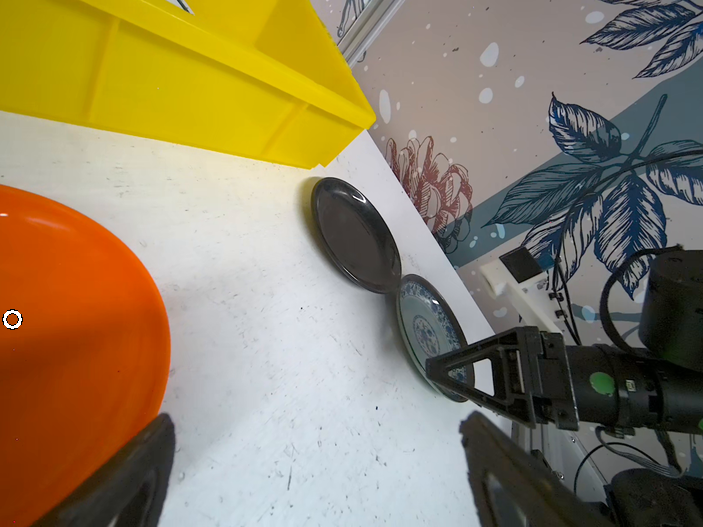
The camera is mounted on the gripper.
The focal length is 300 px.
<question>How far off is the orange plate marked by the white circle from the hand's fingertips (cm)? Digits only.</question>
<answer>14.1</answer>
